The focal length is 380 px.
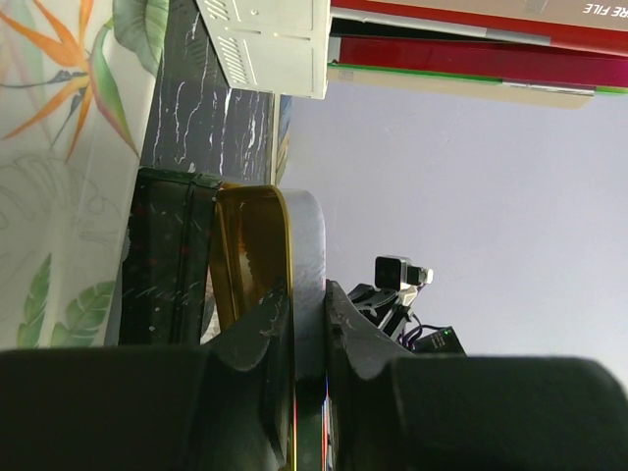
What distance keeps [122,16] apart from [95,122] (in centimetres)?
4.9

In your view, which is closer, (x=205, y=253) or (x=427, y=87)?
(x=205, y=253)

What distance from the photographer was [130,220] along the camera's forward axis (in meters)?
0.182

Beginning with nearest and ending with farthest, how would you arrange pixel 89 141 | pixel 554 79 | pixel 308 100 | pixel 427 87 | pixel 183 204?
pixel 89 141
pixel 183 204
pixel 554 79
pixel 427 87
pixel 308 100

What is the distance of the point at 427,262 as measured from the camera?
80.2 cm

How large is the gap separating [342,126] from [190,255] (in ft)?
2.138

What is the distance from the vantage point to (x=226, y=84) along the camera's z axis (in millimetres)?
344

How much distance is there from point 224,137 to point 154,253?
0.205 metres

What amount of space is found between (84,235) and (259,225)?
0.072 metres

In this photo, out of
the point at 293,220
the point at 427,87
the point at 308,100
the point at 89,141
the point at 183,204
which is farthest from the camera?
the point at 308,100

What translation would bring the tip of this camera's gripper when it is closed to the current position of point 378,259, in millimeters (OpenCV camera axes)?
(82, 7, 339)

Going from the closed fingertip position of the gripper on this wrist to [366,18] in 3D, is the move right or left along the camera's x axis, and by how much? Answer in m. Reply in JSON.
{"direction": "right", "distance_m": 0.036}

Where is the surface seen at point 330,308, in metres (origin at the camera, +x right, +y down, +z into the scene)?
(0.004, 0.020, 0.110)

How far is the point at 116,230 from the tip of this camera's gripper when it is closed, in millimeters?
88

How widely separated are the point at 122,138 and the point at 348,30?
0.661 ft

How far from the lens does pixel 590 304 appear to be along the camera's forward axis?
31.26 inches

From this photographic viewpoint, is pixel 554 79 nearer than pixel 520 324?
Yes

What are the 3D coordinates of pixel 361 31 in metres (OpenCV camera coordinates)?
(0.035, -0.157, 0.289)

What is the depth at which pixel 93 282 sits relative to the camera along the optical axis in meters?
0.160

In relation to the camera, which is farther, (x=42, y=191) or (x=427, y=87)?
(x=427, y=87)

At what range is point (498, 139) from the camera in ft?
2.525

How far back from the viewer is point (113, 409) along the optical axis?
31mm

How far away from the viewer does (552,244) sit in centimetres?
78.5

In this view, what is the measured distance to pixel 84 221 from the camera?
0.158 m

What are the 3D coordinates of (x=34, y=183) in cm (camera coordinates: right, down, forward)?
(-9.7, -1.9, 13.1)

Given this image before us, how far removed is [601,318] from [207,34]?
0.911 m

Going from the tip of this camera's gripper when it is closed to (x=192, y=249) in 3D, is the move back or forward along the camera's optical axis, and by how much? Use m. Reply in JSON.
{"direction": "forward", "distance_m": 0.034}
